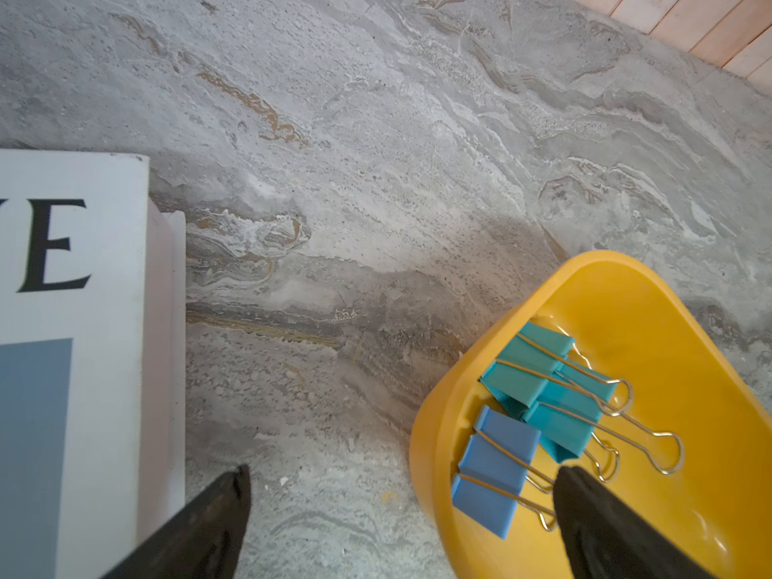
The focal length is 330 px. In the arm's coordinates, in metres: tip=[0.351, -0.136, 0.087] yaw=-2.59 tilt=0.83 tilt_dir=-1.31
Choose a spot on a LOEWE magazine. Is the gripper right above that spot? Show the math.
LOEWE magazine: at (42, 240)
Where the gripper would land: (360, 447)
Offset right in the picture ≈ -0.118 m
Offset up in the picture ≈ 0.068 m
Picture right, in the arm's axes = (cos(yaw), sin(yaw)) = (cos(-2.59), sin(-2.59)) = (-0.852, -0.524)
Picture up, in the arm's axes = (-sin(yaw), cos(yaw)) = (0.524, -0.852)
Move = offset right × picture right + offset up × picture up = -0.118 × (-0.852, -0.524) + 0.068 × (0.524, -0.852) = (0.136, 0.004) m
Target = tip + move = (0.351, -0.136) + (0.136, 0.004) = (0.487, -0.132) m
Distance to move = √(0.136² + 0.004²) = 0.136 m
Lined up (within 0.02 m)? 0.136 ≥ 0.02, so no
